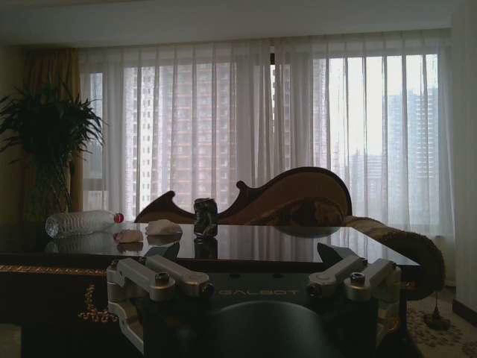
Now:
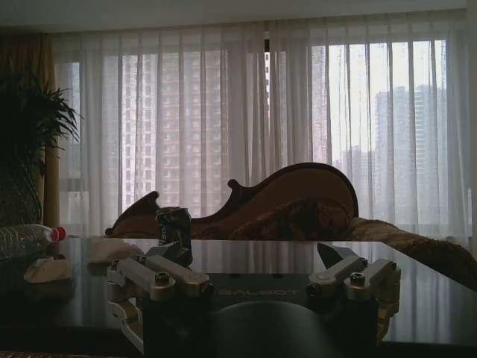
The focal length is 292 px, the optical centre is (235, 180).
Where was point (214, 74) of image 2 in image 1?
[224, 83]
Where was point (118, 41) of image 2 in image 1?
[137, 55]
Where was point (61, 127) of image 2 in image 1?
[88, 133]
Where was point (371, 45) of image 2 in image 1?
[368, 59]
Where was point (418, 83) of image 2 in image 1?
[411, 94]
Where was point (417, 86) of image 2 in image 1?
[409, 97]
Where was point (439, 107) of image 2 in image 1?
[430, 117]
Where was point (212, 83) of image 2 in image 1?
[222, 91]
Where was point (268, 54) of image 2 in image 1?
[274, 66]
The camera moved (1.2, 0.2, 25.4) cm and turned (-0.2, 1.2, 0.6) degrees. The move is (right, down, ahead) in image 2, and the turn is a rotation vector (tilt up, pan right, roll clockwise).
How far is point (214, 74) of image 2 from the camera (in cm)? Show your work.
Same point in image 1: (224, 83)
Lens distortion: small
With the camera's turn undone = (224, 83) rotated by (0.2, -1.2, -0.6) degrees = (217, 82)
Parallax in y = 82 − 74 = 8 px, too small to triangulate
Depth ≈ 256.3 cm
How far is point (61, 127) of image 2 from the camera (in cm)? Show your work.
Same point in image 1: (88, 133)
Lens distortion: small
With the camera's turn undone = (88, 133) rotated by (0.2, -1.2, -0.6) degrees = (80, 133)
Parallax in x = 80 − 61 = 19 px
Pixels from centre = 80 − 235 = -155 px
Depth = (focal length × move right − pixels from centre × move ahead) ÷ parallax = (292 × 1.2 − (-155) × 25.4) ÷ 19 = (350.4 − (-3937)) ÷ 19 = 4287.4 ÷ 19 = 225.7 cm
